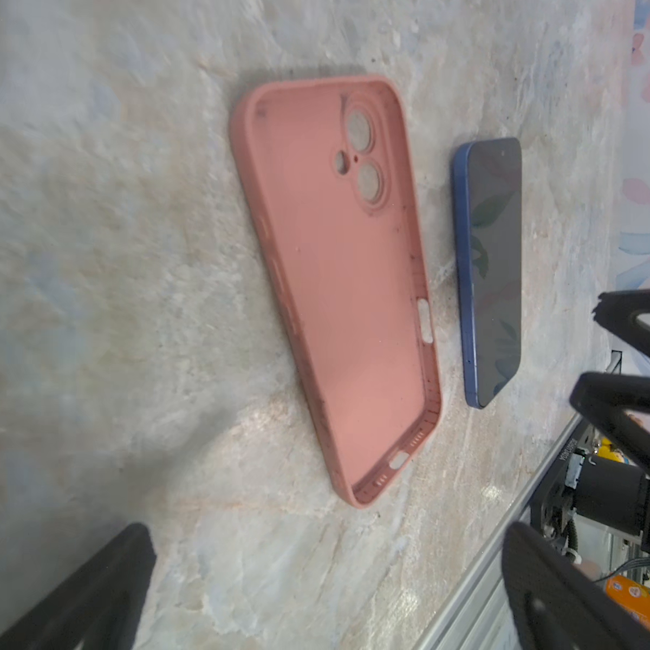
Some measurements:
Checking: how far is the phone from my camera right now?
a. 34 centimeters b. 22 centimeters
b.
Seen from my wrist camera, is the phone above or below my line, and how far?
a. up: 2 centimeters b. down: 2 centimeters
a.
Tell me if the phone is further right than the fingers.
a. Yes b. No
a.
